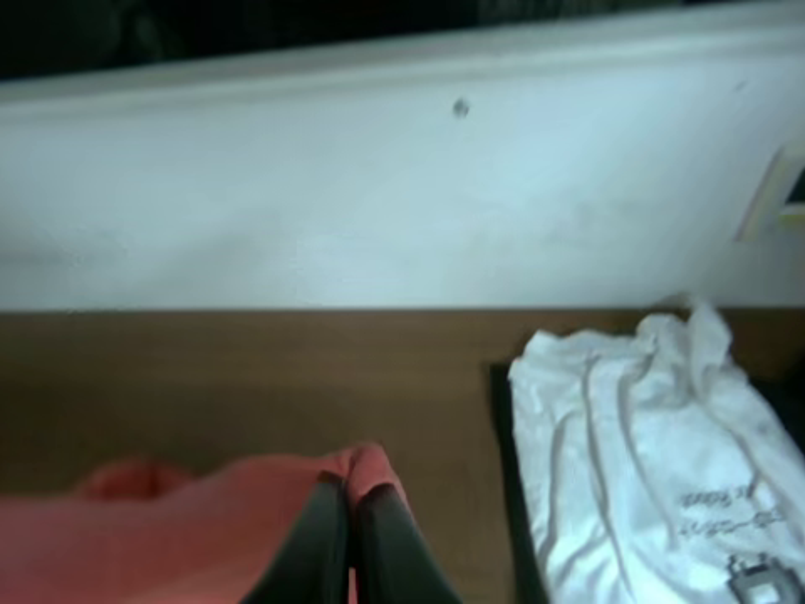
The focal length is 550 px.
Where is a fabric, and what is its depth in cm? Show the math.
Location: (681, 510)
Edge pixels: (525, 498), (798, 453)
Size in the image = √((798 − 525)² + (498 − 453)²) = 277 px
Physical size ≈ 27.1 cm
Distance = focal length × physical size ÷ size in the image = 550 × 27.1 ÷ 277 = 53.8 cm
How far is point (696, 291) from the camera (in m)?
0.75
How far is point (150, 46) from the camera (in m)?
0.64
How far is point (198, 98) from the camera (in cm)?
62.6
